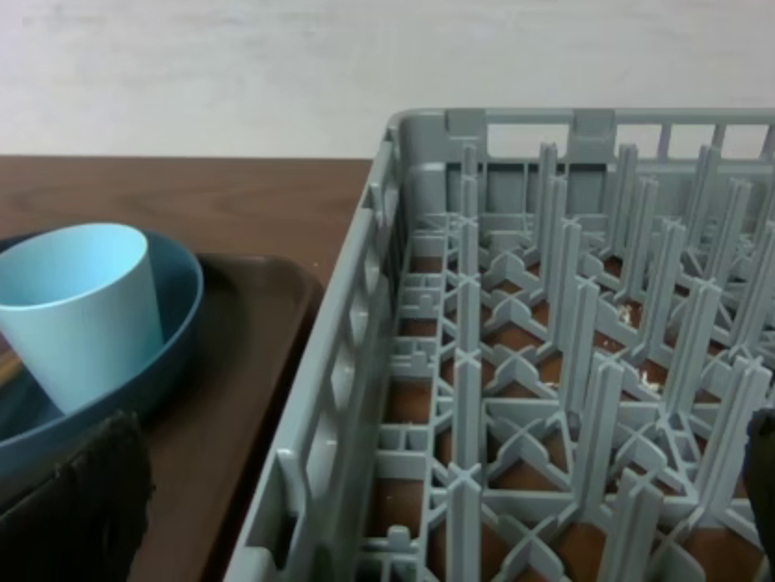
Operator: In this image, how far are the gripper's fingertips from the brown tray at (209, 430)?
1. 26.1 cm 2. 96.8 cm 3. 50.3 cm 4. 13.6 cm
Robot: 1. 26.1 cm
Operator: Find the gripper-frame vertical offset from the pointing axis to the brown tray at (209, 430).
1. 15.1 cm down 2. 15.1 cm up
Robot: 1. 15.1 cm down
